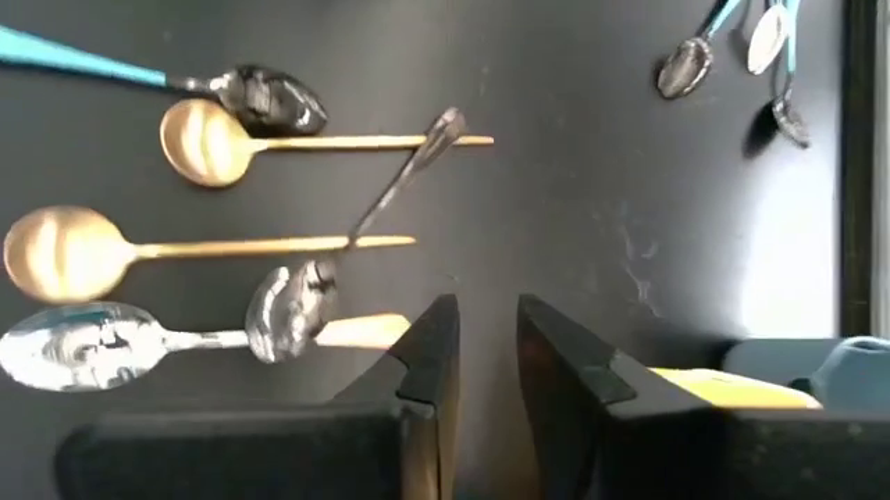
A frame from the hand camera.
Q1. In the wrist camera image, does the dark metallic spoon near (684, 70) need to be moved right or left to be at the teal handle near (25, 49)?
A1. left

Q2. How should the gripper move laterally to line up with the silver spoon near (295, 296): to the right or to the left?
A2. left

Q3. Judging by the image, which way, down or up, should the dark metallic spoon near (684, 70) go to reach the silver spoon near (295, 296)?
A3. down

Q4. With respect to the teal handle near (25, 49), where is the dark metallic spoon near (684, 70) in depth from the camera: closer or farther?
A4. farther

